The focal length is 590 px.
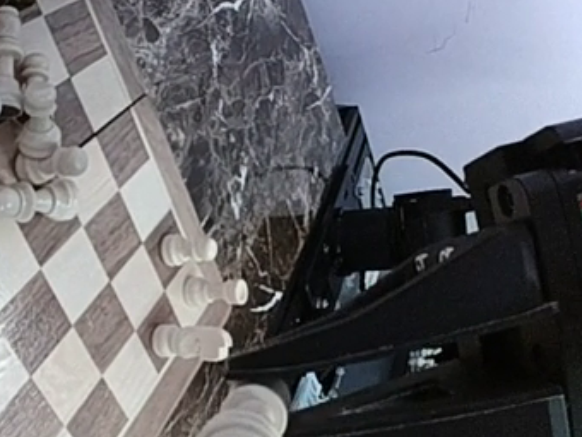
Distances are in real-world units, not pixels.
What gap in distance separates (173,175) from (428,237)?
0.282 meters

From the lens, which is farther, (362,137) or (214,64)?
(362,137)

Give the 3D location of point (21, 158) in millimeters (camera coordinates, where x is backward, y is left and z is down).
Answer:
(-202, 100, -22)

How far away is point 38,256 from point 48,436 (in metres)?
0.073

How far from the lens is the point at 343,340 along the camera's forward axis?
137mm

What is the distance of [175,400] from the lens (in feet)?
0.963

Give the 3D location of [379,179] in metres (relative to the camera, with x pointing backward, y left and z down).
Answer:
(-0.807, -0.122, -0.053)

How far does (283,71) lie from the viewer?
526 millimetres

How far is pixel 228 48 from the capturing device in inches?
16.97

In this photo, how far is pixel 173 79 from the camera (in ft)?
1.176

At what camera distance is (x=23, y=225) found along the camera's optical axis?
0.206m

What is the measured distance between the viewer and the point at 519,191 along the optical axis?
13.3cm

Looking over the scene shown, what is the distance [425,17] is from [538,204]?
22.70 inches

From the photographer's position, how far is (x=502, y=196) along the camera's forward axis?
0.468 ft

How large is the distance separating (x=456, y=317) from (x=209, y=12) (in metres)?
0.339

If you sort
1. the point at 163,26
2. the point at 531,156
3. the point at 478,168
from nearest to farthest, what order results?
the point at 531,156, the point at 478,168, the point at 163,26

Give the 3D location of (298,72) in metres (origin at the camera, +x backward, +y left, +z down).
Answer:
(-0.560, -0.009, -0.140)

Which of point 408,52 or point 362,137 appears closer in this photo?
point 408,52

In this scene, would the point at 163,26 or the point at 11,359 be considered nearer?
the point at 11,359

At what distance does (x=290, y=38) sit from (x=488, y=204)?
16.49 inches

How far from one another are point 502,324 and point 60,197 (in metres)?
0.159

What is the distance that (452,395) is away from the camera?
138 mm

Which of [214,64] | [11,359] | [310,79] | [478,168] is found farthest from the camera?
[310,79]
